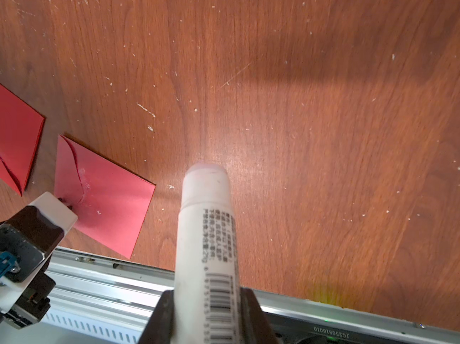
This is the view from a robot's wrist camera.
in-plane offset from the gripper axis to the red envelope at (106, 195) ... Left by 0.11m, then down by 0.05m
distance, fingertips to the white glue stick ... 0.03m
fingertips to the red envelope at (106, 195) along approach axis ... 0.15m
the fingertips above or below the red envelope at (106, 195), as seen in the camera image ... Below
